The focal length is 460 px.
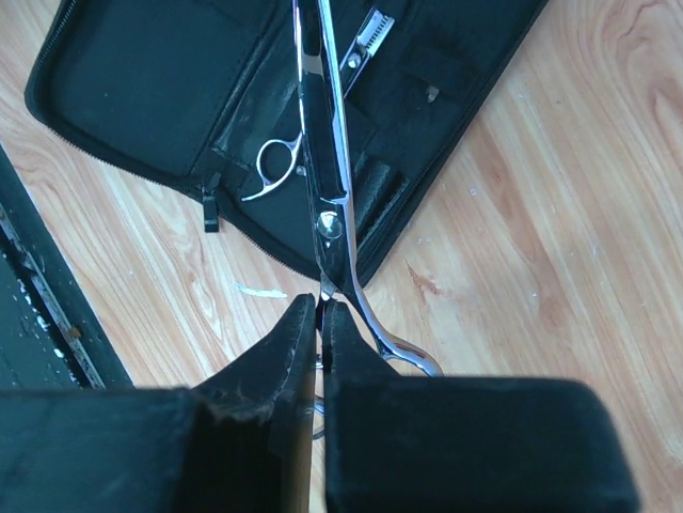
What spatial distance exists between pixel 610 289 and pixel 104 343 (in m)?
0.321

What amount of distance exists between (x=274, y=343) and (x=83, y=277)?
0.247 metres

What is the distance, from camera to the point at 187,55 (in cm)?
24.6

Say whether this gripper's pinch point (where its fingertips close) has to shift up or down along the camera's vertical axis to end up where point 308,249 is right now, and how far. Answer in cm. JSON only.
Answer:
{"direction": "up", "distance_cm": 2.1}

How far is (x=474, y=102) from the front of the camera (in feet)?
0.781

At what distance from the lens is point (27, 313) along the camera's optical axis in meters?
0.308

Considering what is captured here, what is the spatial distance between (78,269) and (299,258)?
151 mm

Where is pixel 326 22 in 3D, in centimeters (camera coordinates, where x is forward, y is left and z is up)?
(10.6, 0.4, 5.4)

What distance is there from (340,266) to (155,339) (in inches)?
8.31

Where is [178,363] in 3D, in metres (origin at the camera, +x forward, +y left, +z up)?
(0.299, 0.107, -0.070)

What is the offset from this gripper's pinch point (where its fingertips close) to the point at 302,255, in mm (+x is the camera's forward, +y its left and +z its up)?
(118, 16, 17)

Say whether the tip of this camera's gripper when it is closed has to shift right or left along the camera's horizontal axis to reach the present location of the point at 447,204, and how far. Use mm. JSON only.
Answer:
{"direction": "right", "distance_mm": 67}

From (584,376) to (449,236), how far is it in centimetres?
11.4

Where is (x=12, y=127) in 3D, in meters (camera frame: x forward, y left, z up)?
(0.287, 0.210, 0.082)

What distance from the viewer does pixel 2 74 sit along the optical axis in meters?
0.283

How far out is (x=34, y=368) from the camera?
31.4cm

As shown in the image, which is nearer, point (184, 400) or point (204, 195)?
point (184, 400)

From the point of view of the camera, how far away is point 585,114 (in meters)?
0.245

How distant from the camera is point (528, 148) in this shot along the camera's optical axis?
251 millimetres

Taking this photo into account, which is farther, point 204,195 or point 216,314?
point 216,314

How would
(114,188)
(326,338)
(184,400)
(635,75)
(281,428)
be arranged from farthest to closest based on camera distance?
(114,188)
(635,75)
(326,338)
(281,428)
(184,400)

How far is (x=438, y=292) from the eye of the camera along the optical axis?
27.0 centimetres

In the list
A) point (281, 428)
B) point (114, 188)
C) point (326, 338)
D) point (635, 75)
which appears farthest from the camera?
point (114, 188)

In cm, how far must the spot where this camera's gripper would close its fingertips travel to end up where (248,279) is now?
14.4

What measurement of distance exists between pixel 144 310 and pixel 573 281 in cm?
26.3

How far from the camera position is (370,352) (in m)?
0.099

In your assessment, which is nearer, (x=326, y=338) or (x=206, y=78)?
(x=326, y=338)
